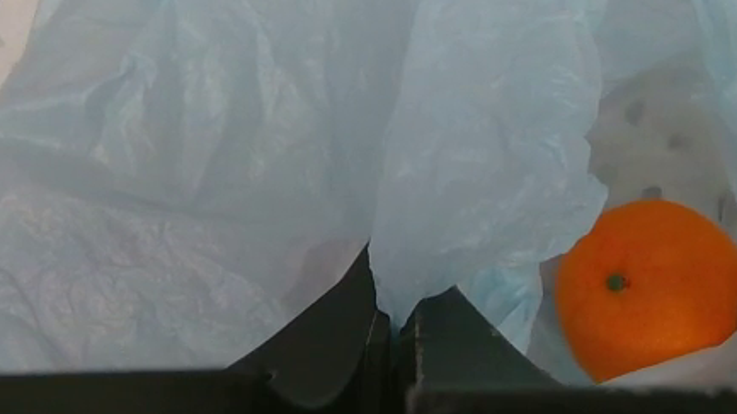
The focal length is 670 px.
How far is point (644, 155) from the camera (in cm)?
29.7
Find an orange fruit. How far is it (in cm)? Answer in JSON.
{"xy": [649, 283], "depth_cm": 23.6}
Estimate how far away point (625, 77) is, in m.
0.274
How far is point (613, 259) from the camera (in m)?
0.242
